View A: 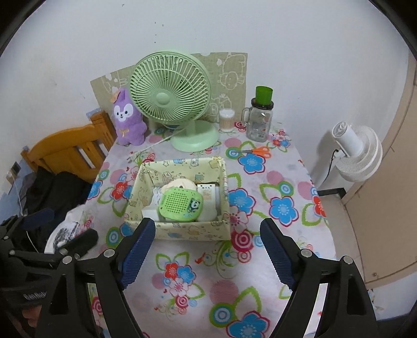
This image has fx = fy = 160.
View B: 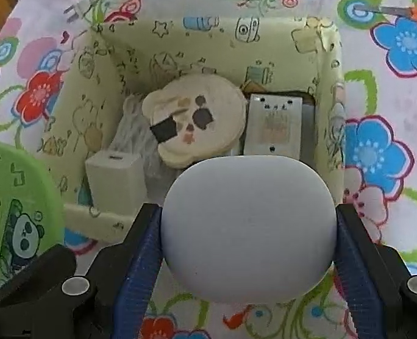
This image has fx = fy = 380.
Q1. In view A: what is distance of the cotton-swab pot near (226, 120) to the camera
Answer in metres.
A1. 0.545

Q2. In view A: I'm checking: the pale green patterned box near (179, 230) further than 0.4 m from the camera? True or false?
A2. false

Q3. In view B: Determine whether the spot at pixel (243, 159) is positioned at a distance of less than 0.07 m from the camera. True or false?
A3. false

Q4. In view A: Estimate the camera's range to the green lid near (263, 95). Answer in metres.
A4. 0.406

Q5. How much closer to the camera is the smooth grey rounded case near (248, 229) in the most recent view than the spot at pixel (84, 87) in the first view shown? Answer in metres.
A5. 0.330

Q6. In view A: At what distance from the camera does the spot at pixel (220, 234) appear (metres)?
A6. 0.290

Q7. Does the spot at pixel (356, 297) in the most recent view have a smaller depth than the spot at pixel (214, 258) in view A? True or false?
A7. true

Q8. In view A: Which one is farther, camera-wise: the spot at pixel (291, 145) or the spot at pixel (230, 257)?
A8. spot at pixel (291, 145)

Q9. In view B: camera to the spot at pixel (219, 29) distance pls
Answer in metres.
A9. 0.261

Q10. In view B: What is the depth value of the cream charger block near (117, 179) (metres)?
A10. 0.270

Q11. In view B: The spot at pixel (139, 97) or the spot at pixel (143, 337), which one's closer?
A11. spot at pixel (143, 337)

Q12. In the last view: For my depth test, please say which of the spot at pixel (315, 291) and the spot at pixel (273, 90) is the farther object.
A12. spot at pixel (273, 90)

